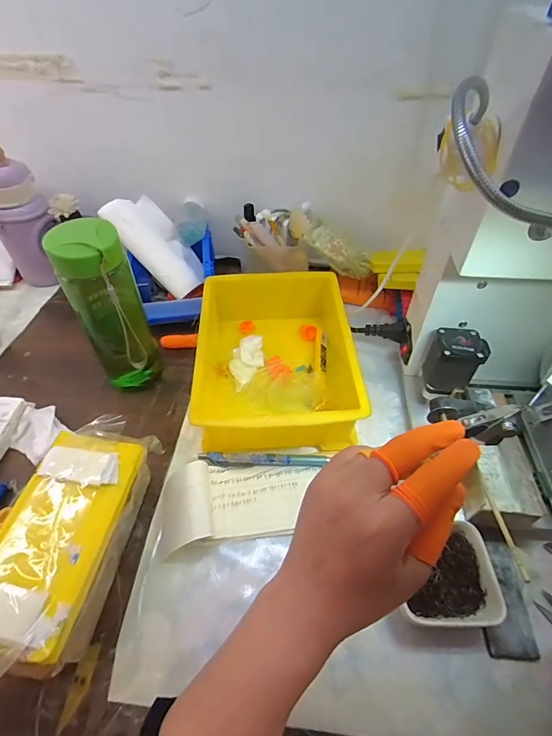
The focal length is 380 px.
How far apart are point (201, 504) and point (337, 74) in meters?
0.557

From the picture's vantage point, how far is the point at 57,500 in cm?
29.9

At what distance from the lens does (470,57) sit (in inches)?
15.19

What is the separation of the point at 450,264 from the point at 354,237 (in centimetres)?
21.5

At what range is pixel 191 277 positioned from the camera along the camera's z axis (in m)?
0.544

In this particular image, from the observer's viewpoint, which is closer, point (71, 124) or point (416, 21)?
point (416, 21)

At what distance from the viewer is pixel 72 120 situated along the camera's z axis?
2.138 ft

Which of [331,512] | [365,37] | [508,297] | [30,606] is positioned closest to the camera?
[331,512]

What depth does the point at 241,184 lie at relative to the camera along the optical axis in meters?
0.657

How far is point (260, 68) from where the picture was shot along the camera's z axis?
57.9 centimetres

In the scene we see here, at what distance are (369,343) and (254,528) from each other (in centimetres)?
29.1

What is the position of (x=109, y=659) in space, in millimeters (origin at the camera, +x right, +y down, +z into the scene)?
(-131, 230, 302)

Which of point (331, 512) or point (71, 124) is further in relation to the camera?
point (71, 124)

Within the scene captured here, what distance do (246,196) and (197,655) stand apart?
631 millimetres

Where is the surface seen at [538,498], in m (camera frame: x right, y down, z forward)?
(0.224, 0.112, 0.326)

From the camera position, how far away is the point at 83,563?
0.274m

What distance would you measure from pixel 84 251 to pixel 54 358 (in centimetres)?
24.3

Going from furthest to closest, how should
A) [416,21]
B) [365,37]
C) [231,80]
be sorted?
[231,80], [365,37], [416,21]

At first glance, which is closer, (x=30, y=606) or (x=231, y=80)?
(x=30, y=606)

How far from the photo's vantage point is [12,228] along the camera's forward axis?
561 mm

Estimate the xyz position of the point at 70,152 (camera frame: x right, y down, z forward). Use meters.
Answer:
(-0.362, -0.380, 0.675)

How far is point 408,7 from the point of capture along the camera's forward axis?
1.404 ft

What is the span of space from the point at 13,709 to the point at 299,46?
78.0cm
